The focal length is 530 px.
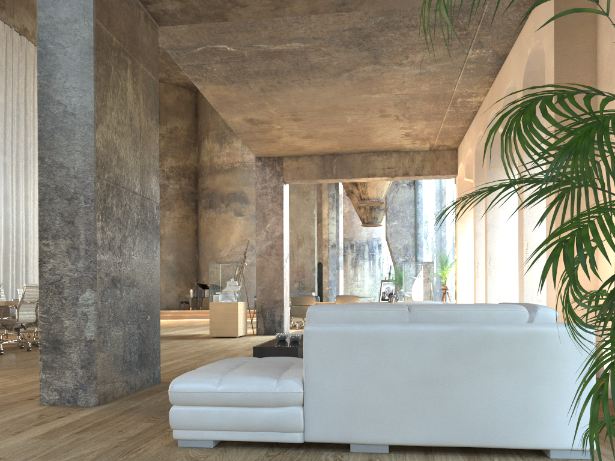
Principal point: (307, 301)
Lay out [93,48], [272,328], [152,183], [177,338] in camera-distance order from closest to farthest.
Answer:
1. [93,48]
2. [152,183]
3. [177,338]
4. [272,328]

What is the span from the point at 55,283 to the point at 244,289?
31.5 m

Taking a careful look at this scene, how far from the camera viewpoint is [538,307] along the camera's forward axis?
8.54 feet

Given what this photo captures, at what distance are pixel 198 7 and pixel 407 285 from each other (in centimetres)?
5583

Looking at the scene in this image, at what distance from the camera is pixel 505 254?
8.03 m

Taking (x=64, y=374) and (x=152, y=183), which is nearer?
(x=64, y=374)

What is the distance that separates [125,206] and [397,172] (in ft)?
25.8

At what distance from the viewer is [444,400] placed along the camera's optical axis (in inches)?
98.2

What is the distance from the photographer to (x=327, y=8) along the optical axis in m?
4.54

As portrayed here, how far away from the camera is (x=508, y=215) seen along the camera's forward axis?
8.03m

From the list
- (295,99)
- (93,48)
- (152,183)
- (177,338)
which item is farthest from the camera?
(177,338)

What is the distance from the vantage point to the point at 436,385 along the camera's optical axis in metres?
2.50

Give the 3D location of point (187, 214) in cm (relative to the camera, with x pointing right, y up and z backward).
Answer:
(-608, 443, -2679)

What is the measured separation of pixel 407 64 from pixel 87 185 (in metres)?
4.90

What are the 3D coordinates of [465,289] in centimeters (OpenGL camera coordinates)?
(326, 27, -1093)

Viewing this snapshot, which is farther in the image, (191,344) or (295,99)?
(191,344)

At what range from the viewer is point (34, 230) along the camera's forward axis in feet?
53.2

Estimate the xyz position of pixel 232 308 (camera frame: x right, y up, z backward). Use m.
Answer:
(-1.51, -0.13, -10.57)

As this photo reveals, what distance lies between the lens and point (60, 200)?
3.77m

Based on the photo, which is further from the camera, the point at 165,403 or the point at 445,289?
the point at 445,289

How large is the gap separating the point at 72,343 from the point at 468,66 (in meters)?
6.09

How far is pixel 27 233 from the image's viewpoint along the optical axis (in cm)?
1583

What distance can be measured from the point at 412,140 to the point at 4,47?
1233 centimetres
